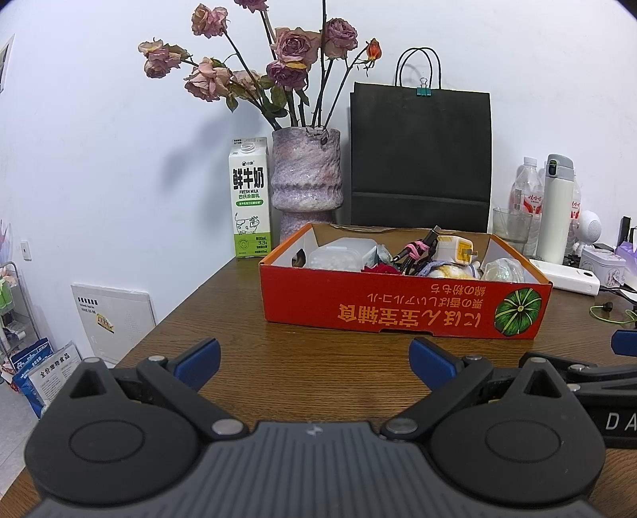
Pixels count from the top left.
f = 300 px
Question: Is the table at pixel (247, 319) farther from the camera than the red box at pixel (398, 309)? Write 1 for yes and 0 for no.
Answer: 1

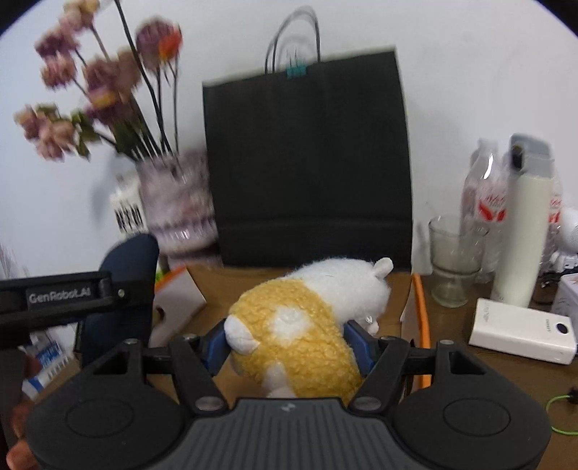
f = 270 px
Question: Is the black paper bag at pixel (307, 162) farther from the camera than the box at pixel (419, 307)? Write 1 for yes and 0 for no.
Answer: 1

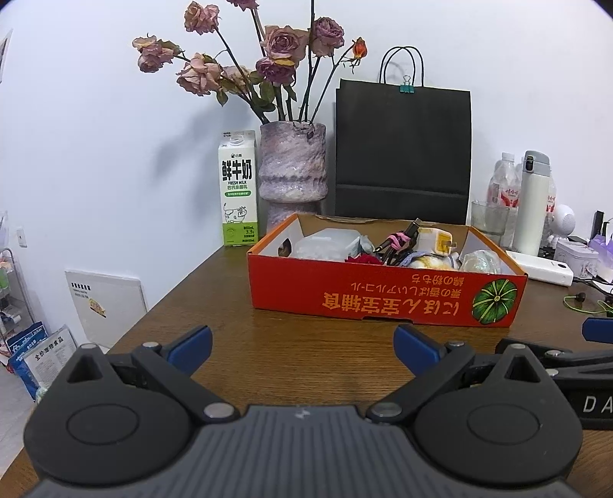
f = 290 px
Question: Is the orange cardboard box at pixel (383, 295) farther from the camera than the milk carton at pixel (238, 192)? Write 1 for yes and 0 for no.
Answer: 0

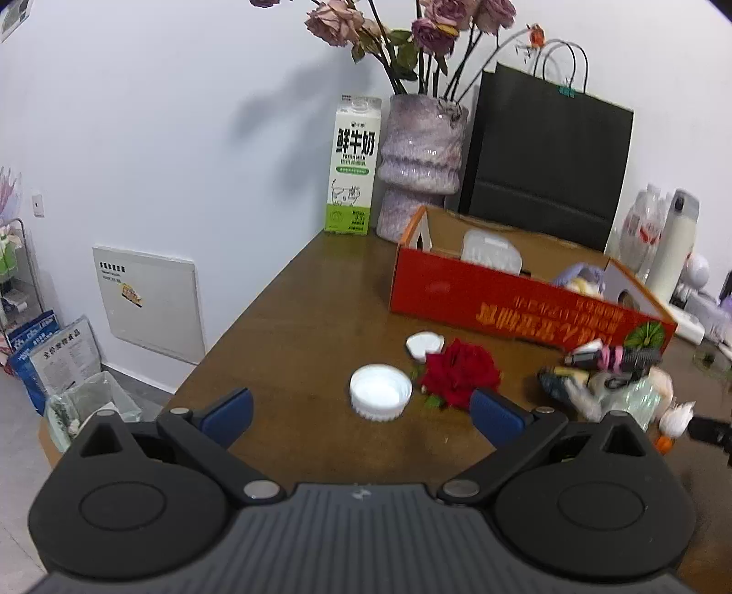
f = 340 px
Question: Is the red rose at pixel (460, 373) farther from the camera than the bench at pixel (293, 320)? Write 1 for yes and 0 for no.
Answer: 0

